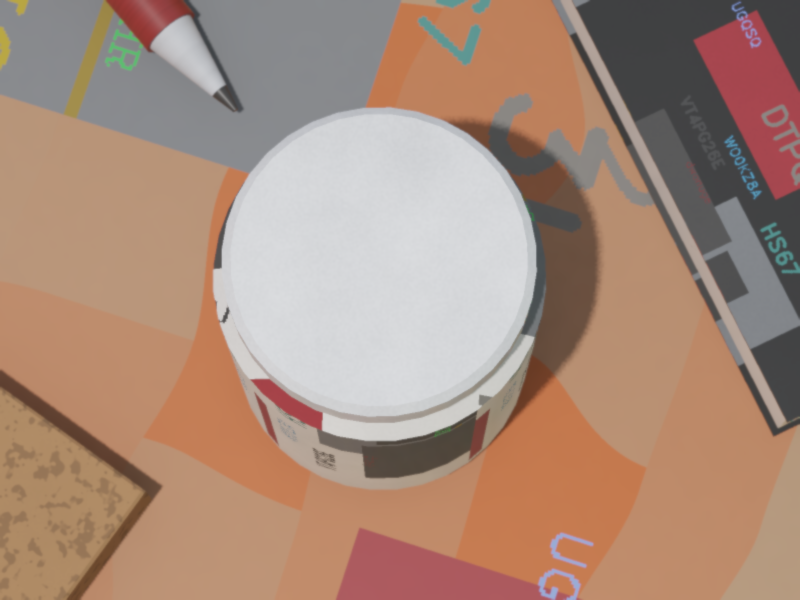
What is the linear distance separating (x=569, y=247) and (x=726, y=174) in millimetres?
50

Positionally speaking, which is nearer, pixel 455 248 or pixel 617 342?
pixel 455 248

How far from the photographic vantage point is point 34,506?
2.442 feet

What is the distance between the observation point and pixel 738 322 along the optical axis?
745mm

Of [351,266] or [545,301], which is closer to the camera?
[351,266]

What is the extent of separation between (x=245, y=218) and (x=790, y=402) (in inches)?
6.50

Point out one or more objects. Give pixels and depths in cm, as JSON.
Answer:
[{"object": "jar", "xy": [380, 296], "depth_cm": 64.9}]

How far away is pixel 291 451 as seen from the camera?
0.744 m

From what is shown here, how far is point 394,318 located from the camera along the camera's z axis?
2.127 feet

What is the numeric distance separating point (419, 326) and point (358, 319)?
1.3 cm

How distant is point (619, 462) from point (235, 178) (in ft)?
0.411

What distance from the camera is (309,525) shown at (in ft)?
2.509

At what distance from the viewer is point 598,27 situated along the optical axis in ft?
2.489

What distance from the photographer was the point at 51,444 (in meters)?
0.747

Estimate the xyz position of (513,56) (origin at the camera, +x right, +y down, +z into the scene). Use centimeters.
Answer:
(3.0, -6.5, 78.7)

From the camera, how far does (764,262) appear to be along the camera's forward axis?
2.454 ft

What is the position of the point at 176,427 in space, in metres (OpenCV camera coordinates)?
(-0.058, 0.033, 0.769)
